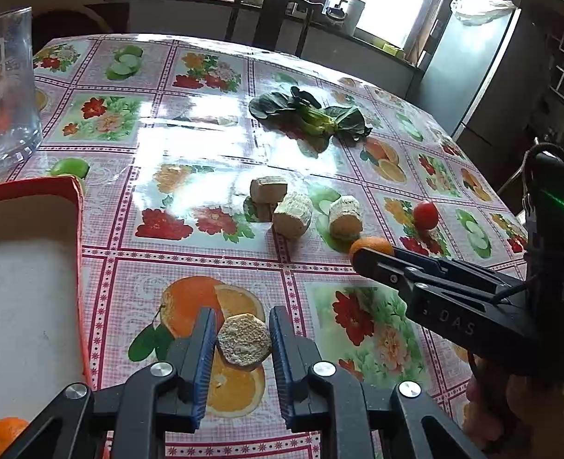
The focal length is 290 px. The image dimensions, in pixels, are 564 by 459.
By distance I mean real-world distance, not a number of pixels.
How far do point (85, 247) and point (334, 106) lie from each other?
1.254 ft

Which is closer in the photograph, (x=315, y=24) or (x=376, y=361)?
(x=376, y=361)

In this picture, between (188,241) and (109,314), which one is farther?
(188,241)

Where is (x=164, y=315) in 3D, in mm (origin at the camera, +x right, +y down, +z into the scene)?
(-69, 51, 154)

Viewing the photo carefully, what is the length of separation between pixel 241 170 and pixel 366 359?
0.652 ft

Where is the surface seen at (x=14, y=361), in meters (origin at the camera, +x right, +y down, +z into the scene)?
(-0.146, 0.074, 0.093)

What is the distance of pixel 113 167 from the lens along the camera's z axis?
0.22 meters

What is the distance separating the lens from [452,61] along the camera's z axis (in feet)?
4.12

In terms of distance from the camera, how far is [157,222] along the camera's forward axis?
0.20m

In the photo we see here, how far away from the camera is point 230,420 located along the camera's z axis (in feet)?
0.42

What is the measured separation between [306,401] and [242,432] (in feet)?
0.28

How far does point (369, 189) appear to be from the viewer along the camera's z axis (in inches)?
12.92

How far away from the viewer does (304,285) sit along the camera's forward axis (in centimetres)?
20.4

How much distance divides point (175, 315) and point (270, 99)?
0.31 meters

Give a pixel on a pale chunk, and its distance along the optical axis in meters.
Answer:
(243,339), 0.110 meters

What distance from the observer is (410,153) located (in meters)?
0.43

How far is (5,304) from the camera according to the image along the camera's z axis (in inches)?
4.29
